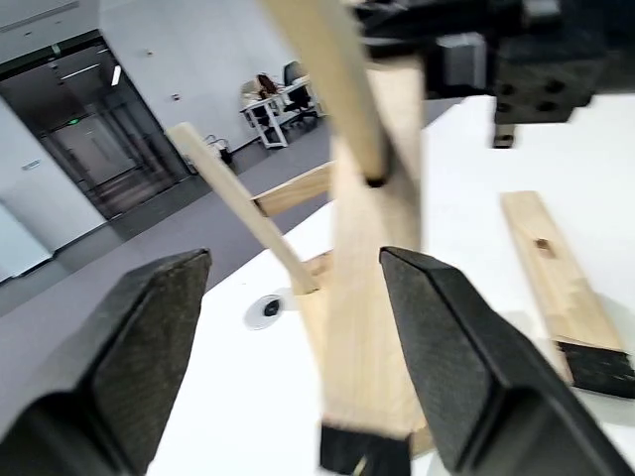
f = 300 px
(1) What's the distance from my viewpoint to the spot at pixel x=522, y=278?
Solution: Around 30.6 cm.
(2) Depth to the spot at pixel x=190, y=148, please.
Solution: Depth: 29.1 cm.
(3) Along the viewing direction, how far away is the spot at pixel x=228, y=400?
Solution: 32.3 cm.
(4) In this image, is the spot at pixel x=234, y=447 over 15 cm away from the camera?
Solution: Yes
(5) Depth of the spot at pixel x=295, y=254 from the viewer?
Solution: It's about 35.1 cm away.
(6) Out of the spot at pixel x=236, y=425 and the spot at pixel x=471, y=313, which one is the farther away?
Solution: The spot at pixel x=236, y=425 is further away.
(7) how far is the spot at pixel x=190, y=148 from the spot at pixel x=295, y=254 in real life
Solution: Straight line: 15.3 cm.
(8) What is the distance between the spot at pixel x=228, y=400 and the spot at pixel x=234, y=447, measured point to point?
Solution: approx 5.7 cm
